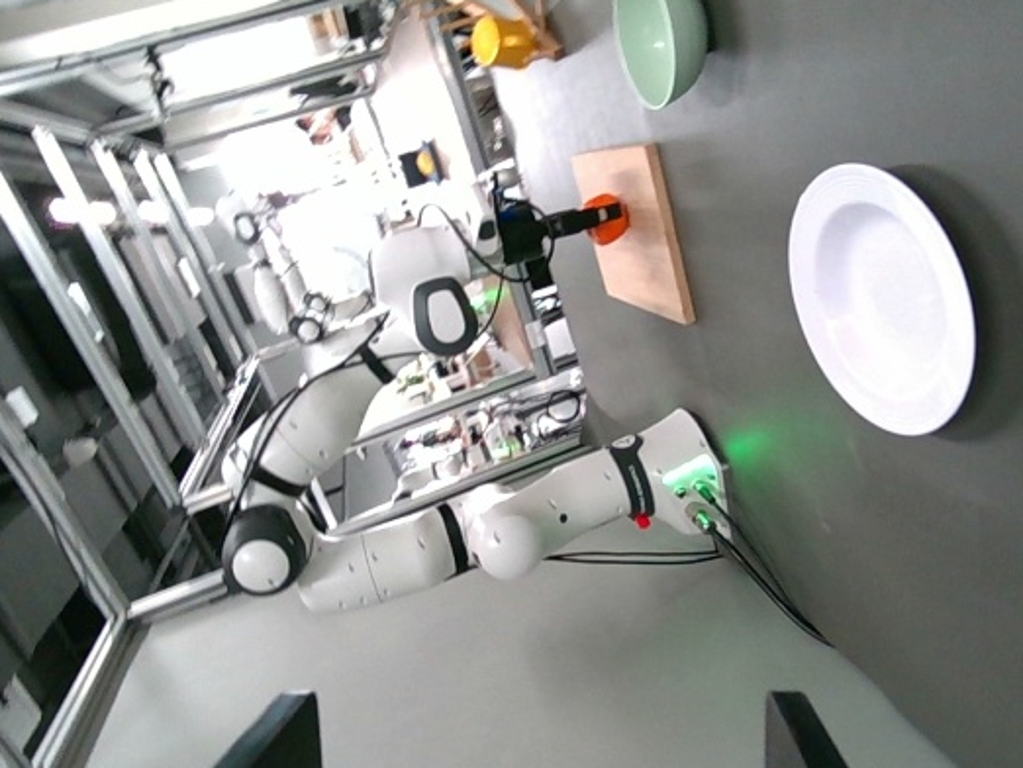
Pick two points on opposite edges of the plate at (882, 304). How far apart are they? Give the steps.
True span ≈ 21.3 cm
Opposite edges: (838, 167), (926, 431)
Span in the image = sqrt((926 - 838)^2 + (431 - 167)^2) = 278 px
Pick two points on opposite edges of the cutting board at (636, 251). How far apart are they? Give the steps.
True span ≈ 23.7 cm
Opposite edges: (613, 148), (650, 311)
Span in the image = sqrt((650 - 613)^2 + (311 - 148)^2) = 167 px
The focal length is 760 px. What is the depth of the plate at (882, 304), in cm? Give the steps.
Depth = focal length * true span / span in the image = 760 * 21.3 / 278 = 58.2 cm
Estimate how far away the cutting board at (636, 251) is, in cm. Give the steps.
Depth = focal length * true span / span in the image = 760 * 23.7 / 167 = 107.9 cm
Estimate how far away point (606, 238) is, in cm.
114.6
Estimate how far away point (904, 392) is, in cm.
60.9
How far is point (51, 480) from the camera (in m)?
1.573
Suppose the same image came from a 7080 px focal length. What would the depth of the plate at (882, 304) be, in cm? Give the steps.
Depth = focal length * true span / span in the image = 7080 * 21.3 / 278 = 542.5 cm
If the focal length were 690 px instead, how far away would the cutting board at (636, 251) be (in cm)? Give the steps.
Depth = focal length * true span / span in the image = 690 * 23.7 / 167 = 97.9 cm
